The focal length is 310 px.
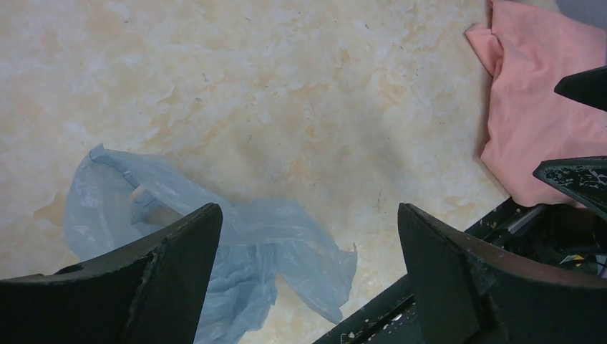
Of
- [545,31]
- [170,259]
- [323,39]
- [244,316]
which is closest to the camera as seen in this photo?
[170,259]

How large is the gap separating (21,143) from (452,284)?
369 millimetres

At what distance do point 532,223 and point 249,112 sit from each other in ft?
1.375

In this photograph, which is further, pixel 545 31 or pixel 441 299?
pixel 545 31

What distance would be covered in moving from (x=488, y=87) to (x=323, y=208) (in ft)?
1.051

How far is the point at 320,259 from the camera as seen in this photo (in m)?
0.240

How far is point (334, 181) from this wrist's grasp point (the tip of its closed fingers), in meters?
0.221

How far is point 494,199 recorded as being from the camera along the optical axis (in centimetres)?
43.2

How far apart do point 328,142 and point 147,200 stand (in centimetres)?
20.5

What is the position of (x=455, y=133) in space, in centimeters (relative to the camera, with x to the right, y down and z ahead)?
(20.5, -5.4, 42.9)

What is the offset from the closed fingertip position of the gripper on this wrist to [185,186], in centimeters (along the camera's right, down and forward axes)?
(-7.7, -1.0, 4.3)

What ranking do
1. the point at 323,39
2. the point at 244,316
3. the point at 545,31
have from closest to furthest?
the point at 244,316 → the point at 323,39 → the point at 545,31

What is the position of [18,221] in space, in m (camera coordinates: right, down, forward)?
(-0.261, 0.044, 0.275)

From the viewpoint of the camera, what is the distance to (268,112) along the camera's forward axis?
1.171 feet

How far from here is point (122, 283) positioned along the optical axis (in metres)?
0.072

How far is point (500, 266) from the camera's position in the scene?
0.075m

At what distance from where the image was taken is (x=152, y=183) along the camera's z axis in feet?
0.595

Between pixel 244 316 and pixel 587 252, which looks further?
pixel 587 252

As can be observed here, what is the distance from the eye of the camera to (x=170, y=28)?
1.110 feet

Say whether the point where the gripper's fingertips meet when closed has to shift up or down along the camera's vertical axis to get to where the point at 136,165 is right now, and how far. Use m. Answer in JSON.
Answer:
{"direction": "up", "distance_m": 0.023}

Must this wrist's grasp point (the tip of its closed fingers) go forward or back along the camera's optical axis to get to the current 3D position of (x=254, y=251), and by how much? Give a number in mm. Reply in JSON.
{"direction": "forward", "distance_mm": 93}

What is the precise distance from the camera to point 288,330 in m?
0.329

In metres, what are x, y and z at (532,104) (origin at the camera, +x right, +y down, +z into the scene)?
(0.321, -0.096, 0.438)

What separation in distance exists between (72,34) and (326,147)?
0.949 ft

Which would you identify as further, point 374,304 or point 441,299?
point 374,304

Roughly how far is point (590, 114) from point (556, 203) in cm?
16.5

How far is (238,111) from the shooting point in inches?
13.67
